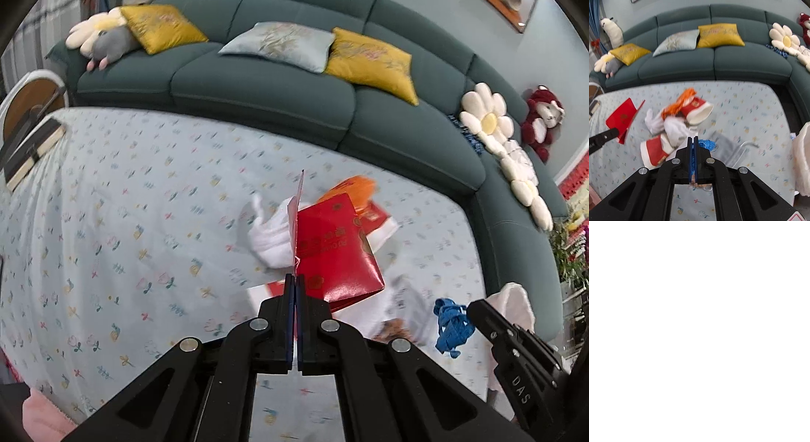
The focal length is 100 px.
how far away is the grey pouch located at column 724, row 149 from the camera in this shot
Write numbers in words. Answer: Twenty-four centimetres.
Tell me how far into the scene the teal sofa located at column 709, row 64 sits, measured from the camera. Write numbers in words. Answer: Seventy-four centimetres.
What's the depth of the spot at pixel column 634, row 157 in this frame? Write numbers in words. Answer: Twenty-five centimetres.
How far does the spot at pixel column 717, row 77 lie from the point of view of this shot? Write numbers in words. Answer: Eighty-four centimetres.
Measure how much further back the spot at pixel column 770, row 98 is relative to the spot at pixel column 692, row 123. Write numbers in words. Answer: Four centimetres.
I'm trying to figure out if the spot at pixel column 630, row 153 or the spot at pixel column 708, row 65 is closer to the camera. Which? Answer: The spot at pixel column 630, row 153.
